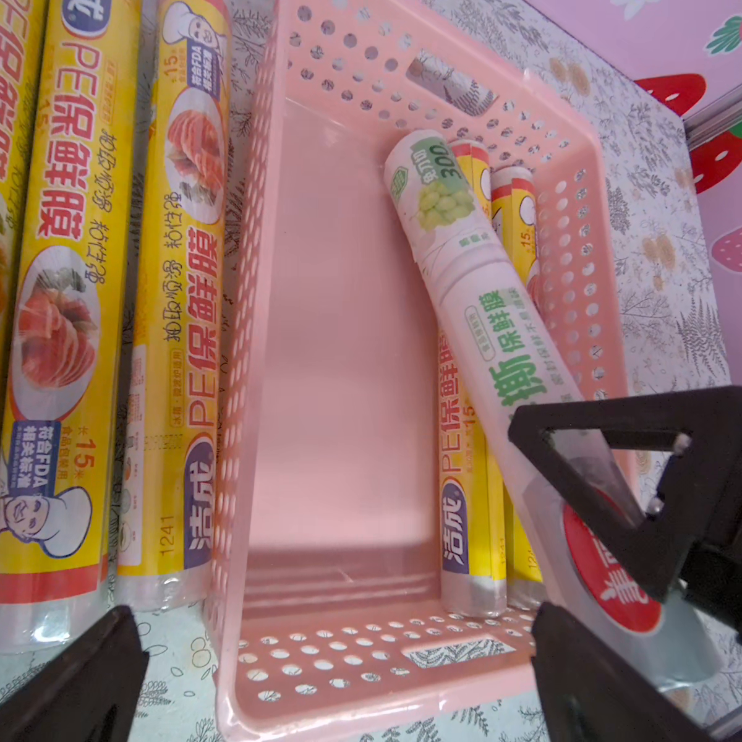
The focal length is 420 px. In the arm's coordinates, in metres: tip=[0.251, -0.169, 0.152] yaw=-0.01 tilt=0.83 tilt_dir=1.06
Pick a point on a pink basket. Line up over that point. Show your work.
Pink basket: at (323, 606)
Going straight down, the gripper lands at: (218, 548)
Gap right in the image ≈ 0.059 m
Gap up in the image ≈ -0.031 m
Image right, in the arm's axes = (cos(yaw), sin(yaw)) = (cos(-0.01), sin(-0.01)) = (1.000, -0.010)
Image up, in the arm's axes = (-sin(yaw), cos(yaw)) = (0.010, 1.000)
Move = gap right · image right + gap up · image up = 0.059 · (1.000, -0.010) + (-0.031) · (0.010, 1.000) = (0.059, -0.032) m
Goal = tip + move = (0.251, -0.169) + (0.059, -0.032) = (0.310, -0.201) m
Distance to move = √(0.059² + (-0.032)²) = 0.067 m
Lined up already (within 0.02 m)? 0.067 ≥ 0.02, so no
